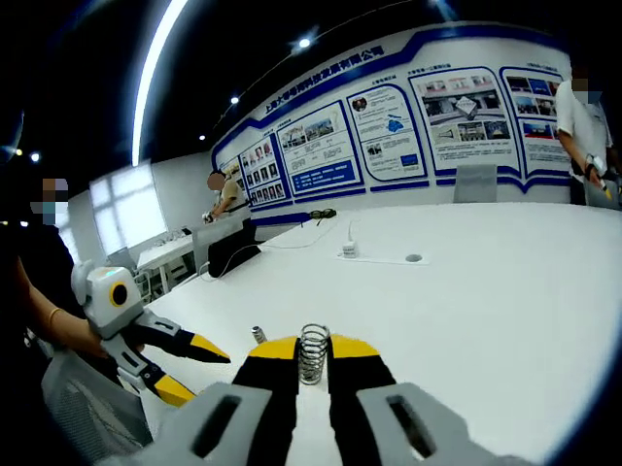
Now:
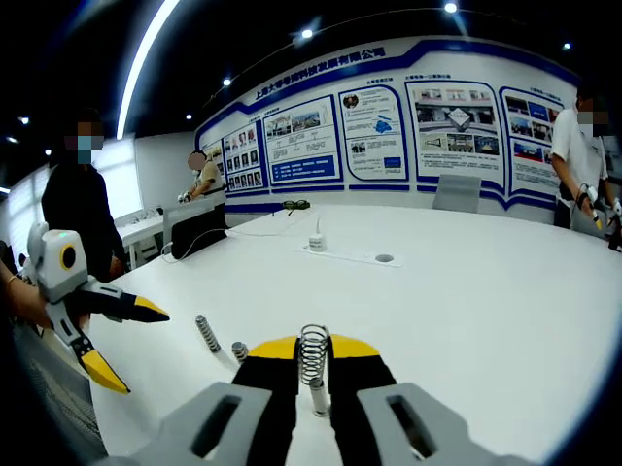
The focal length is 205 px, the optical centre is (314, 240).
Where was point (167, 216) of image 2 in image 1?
[196, 237]
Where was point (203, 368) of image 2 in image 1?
hidden
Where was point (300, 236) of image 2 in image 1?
[333, 244]
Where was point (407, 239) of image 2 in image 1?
[433, 237]
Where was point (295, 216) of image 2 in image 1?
[324, 226]
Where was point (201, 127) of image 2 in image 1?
[216, 146]
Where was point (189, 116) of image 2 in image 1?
[202, 137]
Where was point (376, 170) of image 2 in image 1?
[395, 169]
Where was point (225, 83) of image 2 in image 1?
[233, 100]
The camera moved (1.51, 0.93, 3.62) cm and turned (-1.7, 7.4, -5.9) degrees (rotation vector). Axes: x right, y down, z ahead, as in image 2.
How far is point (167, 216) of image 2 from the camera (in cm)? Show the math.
Same point in image 1: (196, 237)
Lens distortion: too large to triangulate
Depth by eye ≈ 120.1 cm
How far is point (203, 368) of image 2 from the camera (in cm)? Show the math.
Same point in image 1: hidden, so can't triangulate
Depth by eye ≈ 18.9 cm
